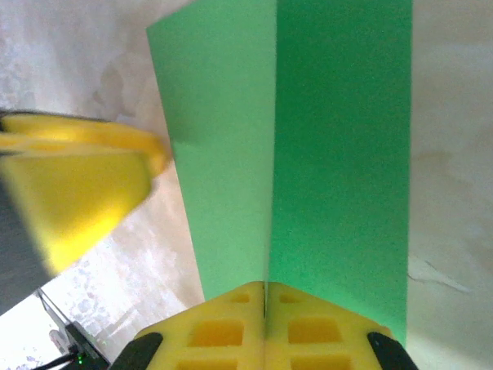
Verify: TCP axis passes within 10 millimetres of the green paper at (339, 243). Return a boolean.
False

